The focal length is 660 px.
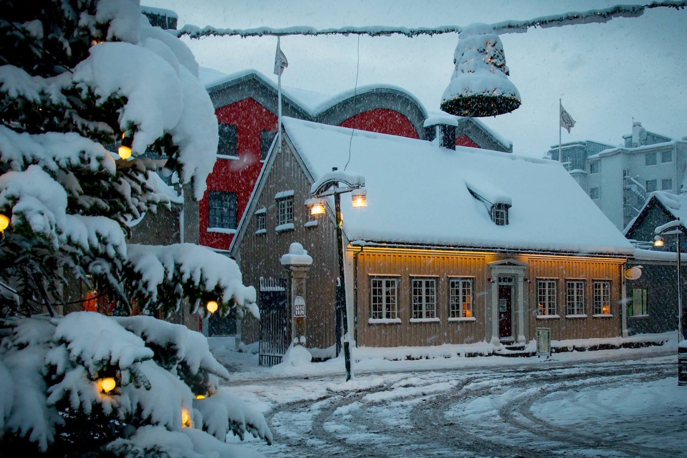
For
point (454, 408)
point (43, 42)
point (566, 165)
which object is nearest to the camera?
point (43, 42)

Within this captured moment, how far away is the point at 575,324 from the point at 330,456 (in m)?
19.9

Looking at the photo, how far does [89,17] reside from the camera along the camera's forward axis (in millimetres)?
3733

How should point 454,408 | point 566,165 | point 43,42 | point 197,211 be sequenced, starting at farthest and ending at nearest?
point 566,165 → point 197,211 → point 454,408 → point 43,42

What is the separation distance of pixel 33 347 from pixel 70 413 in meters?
0.43

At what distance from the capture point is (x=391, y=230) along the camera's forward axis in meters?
21.3

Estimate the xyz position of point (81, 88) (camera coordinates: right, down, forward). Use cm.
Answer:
(-144, -77, 364)

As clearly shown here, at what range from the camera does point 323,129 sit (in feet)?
81.3

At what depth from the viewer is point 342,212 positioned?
820 inches

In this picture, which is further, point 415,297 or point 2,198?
point 415,297

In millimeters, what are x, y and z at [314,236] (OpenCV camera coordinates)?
(-1000, 255, 22397)

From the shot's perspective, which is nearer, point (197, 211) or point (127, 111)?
point (127, 111)

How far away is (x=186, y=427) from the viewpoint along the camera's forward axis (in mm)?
3869

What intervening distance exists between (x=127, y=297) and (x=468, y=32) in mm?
3798

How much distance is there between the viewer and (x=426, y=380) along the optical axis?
1659 centimetres

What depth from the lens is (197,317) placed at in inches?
810

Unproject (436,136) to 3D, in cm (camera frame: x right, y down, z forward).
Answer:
(397, -394, 2811)

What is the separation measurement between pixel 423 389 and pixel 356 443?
5835mm

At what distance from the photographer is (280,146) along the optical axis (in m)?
24.2

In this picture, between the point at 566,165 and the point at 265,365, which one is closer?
the point at 265,365

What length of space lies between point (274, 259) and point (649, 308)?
17626 millimetres

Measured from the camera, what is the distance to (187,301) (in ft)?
14.4

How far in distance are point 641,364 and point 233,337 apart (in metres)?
17.8
